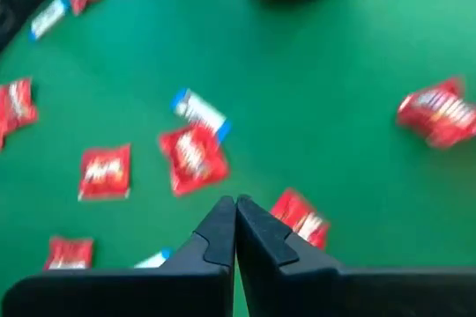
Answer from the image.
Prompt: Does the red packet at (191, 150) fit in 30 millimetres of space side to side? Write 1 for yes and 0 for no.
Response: 0

